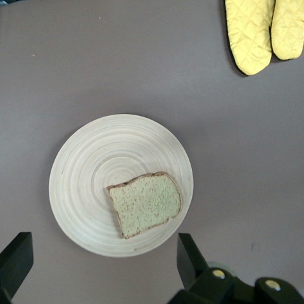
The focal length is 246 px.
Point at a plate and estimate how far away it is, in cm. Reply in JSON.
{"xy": [87, 164], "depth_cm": 52.0}
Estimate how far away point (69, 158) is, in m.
0.499
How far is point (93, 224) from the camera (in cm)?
53.4
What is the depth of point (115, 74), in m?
0.524
